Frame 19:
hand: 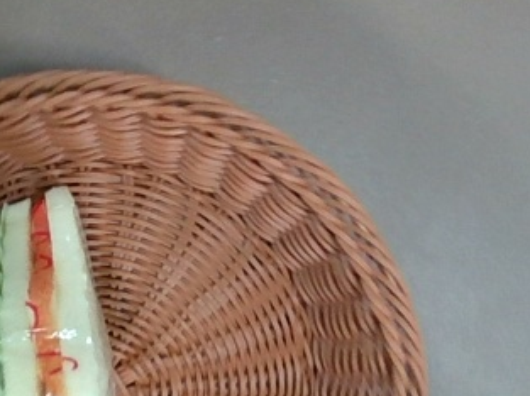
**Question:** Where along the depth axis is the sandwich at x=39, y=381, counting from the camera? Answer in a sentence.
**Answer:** The sandwich at x=39, y=381 sits about 22.2 cm away.

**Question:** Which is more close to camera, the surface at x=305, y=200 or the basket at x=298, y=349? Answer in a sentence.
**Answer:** That's the surface at x=305, y=200.

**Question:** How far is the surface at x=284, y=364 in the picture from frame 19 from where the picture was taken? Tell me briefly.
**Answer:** 32.3 cm or so.

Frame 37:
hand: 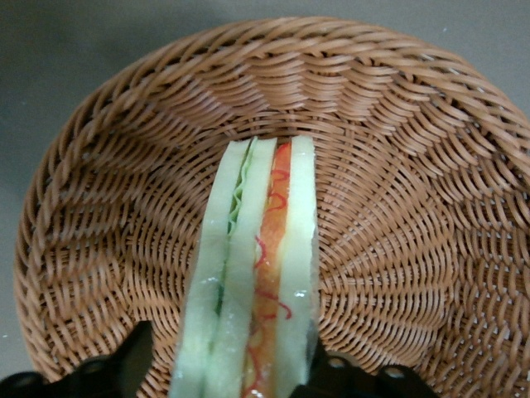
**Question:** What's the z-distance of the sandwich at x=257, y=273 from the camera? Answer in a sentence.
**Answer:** The depth is 12.9 cm.

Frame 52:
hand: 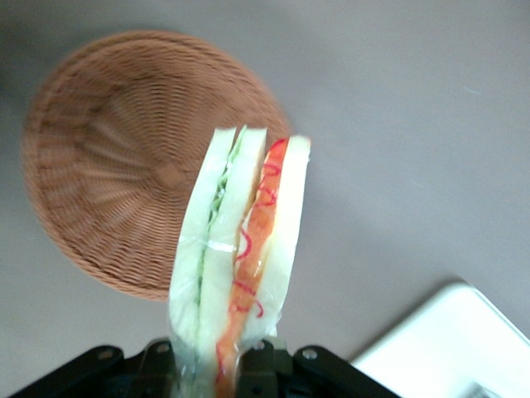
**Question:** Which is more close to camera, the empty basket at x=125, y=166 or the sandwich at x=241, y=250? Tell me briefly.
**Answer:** Should be the sandwich.

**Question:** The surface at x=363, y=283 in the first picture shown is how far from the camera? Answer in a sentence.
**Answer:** The depth is 28.2 cm.

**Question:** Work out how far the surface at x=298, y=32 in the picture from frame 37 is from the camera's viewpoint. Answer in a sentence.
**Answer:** Its depth is about 13.5 cm.

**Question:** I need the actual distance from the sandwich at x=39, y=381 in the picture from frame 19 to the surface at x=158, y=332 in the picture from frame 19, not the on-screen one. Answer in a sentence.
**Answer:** It comes to 9.3 cm.

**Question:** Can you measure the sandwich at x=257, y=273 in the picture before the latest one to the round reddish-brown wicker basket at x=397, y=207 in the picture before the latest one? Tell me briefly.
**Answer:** Around 10.9 cm.

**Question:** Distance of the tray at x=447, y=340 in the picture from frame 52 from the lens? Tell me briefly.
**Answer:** About 46.8 cm.

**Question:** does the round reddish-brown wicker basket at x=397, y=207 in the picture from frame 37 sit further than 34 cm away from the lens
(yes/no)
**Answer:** no

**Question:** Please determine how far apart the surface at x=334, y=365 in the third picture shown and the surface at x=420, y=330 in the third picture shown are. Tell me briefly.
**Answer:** 42.9 cm or so.

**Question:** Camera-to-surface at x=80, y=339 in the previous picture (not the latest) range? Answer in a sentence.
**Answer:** It's 19.3 cm away.

